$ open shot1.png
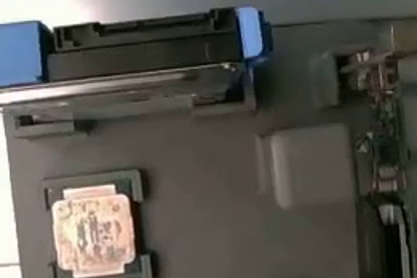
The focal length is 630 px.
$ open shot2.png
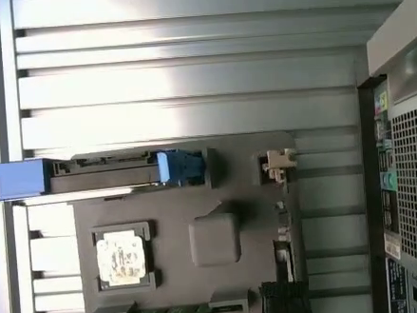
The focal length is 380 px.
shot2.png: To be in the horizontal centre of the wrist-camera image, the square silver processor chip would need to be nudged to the right.
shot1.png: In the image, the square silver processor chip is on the left.
